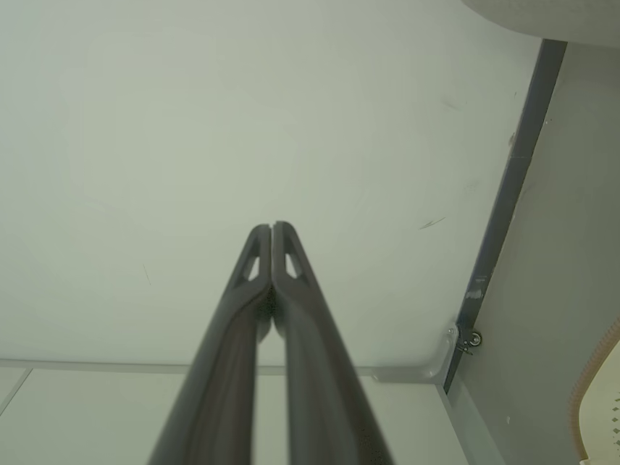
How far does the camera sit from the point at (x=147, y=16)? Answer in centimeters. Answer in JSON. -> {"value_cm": 59.4}
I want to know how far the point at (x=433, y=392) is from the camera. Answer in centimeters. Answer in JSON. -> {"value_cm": 105.1}
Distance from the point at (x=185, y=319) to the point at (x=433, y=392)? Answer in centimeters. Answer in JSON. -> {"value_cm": 73.7}
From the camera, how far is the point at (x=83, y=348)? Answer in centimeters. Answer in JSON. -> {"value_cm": 94.9}
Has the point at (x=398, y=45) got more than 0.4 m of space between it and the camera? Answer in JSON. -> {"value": true}
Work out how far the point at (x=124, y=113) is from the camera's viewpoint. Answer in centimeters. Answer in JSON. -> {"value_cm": 66.4}
